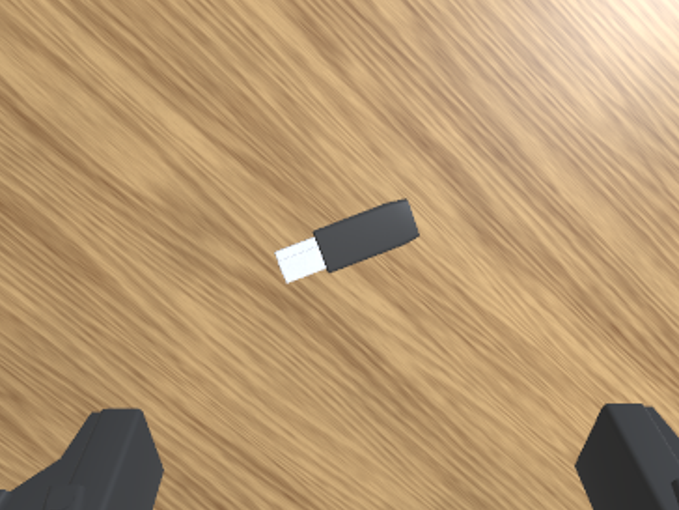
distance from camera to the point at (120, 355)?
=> 18.9 centimetres
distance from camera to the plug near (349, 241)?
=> 18.0 centimetres
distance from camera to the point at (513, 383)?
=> 20.0 centimetres
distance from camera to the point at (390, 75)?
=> 19.0 centimetres
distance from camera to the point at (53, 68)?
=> 18.2 centimetres
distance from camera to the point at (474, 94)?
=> 19.2 centimetres
